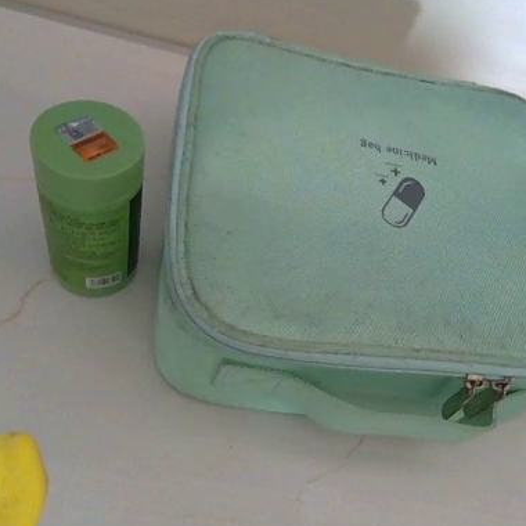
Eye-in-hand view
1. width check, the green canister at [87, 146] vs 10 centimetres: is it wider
Nope.
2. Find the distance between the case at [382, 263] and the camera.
11.0 inches.
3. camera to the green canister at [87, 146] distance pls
9.6 inches.
